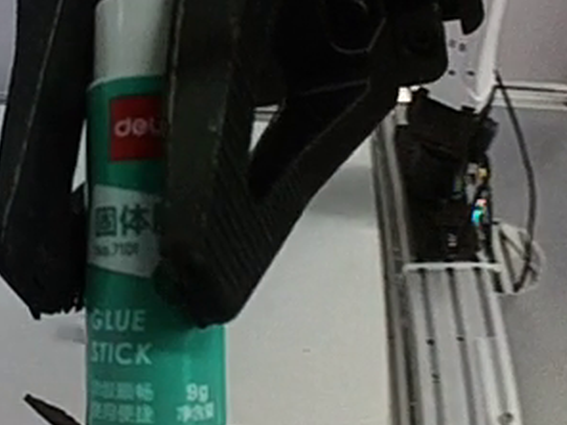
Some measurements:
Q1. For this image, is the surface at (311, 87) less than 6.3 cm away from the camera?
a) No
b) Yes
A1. a

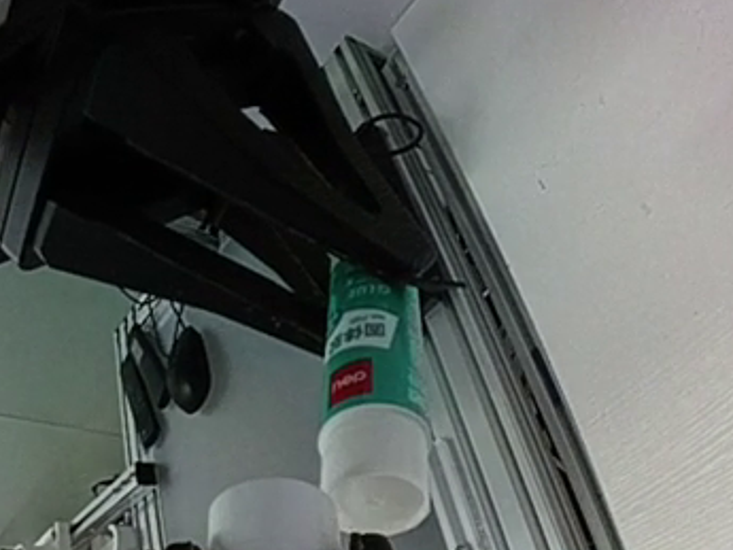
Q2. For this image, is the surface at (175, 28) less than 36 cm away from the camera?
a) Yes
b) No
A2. a

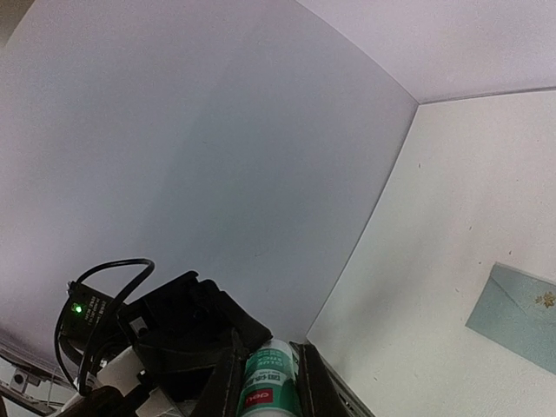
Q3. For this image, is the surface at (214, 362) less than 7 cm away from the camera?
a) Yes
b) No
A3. b

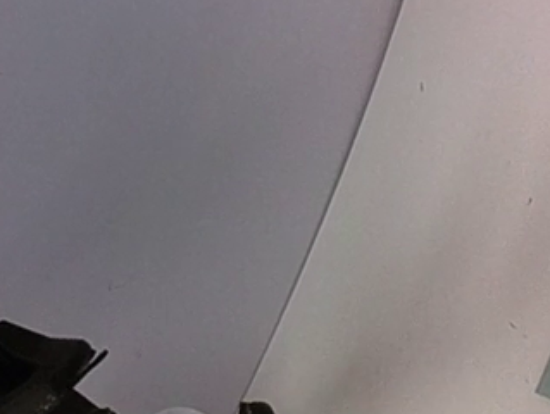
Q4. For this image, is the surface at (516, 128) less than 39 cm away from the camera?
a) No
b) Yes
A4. a

